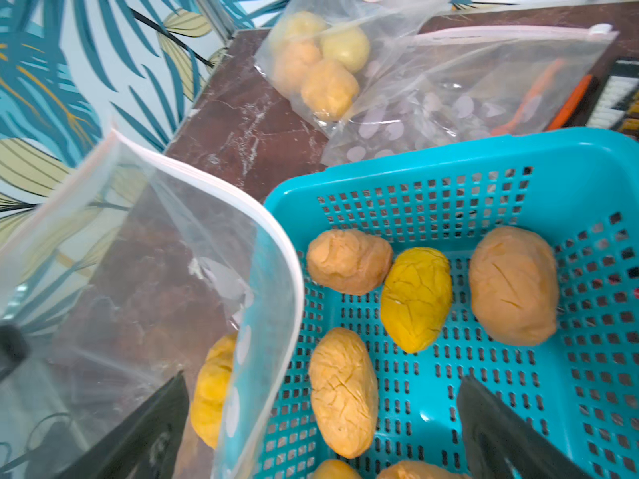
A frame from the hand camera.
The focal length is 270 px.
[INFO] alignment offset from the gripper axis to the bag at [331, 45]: 0 inches right; 6 inches up
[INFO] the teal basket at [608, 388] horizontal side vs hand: Right
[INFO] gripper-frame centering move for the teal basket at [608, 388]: 7 inches right; 3 inches down
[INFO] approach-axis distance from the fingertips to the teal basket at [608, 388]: 2 inches
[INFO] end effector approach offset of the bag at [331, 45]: 15 inches
